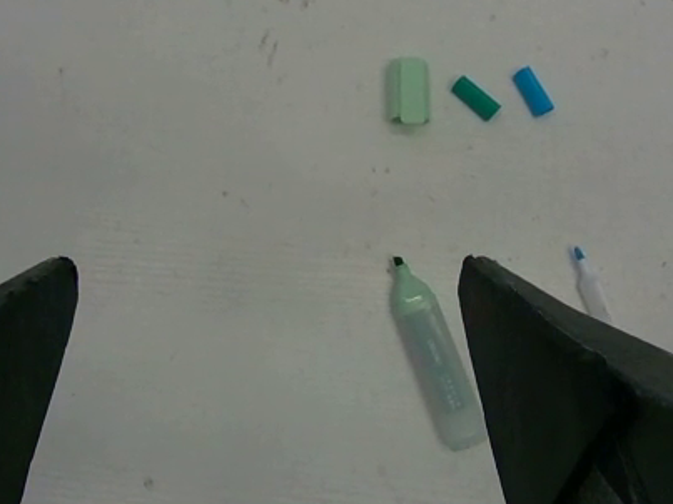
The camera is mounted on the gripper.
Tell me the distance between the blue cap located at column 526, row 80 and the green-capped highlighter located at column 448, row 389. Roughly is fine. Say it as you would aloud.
one hundred eighty-nine millimetres

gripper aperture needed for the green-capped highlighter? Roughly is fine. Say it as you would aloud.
twenty-three millimetres

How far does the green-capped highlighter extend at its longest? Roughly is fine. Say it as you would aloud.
one hundred three millimetres

